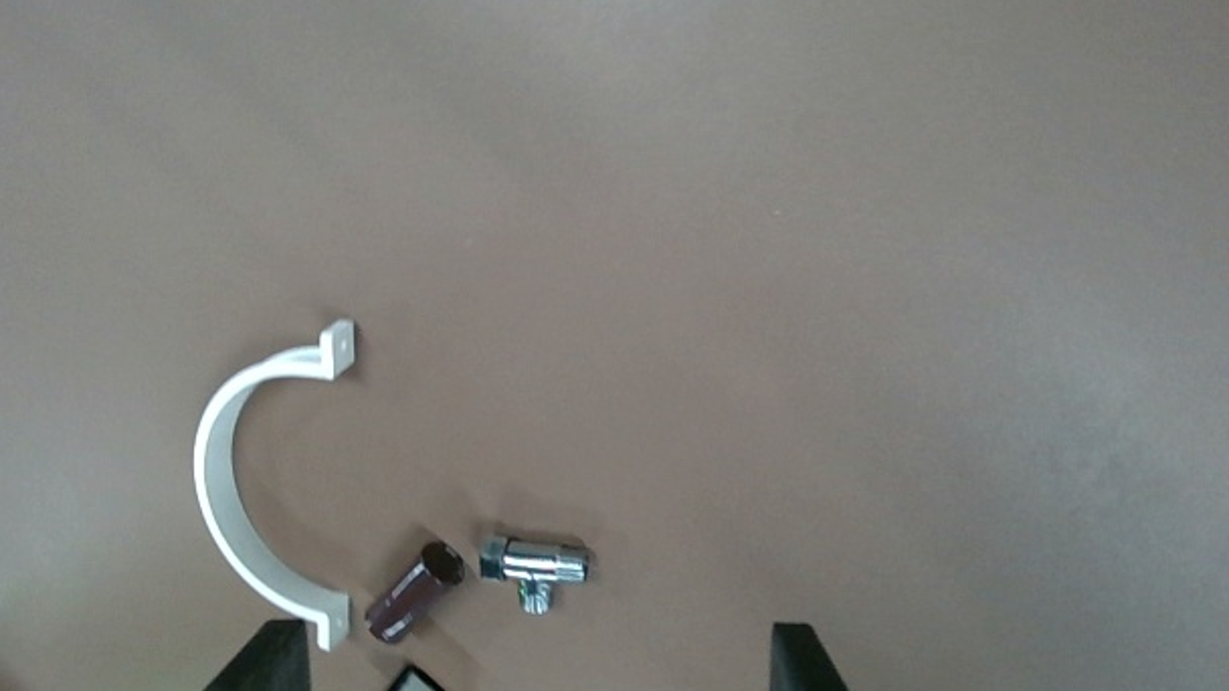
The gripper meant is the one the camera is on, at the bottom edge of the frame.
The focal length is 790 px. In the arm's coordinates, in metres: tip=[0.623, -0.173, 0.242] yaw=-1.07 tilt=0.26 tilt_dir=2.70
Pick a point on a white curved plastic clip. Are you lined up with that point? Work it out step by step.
White curved plastic clip: pixel (324, 605)
Going straight down, the gripper lands at: (670, 378)
Error right in the picture: about -0.206 m
Error up in the picture: about -0.146 m
Picture right, in the arm's axes = (cos(yaw), sin(yaw)) = (cos(-1.07), sin(-1.07)) = (0.480, -0.877)
Picture up, in the arm's axes = (-sin(yaw), cos(yaw)) = (0.877, 0.480)
Move = error right * picture right + error up * picture up = -0.206 * (0.480, -0.877) + (-0.146) * (0.877, 0.480) = (-0.227, 0.111) m
Target = tip + move = (0.623, -0.173) + (-0.227, 0.111) = (0.396, -0.062) m
Distance to move = sqrt((-0.227)^2 + 0.111^2) = 0.253 m
Lined up (within 0.02 m)? 0.253 >= 0.02, so no
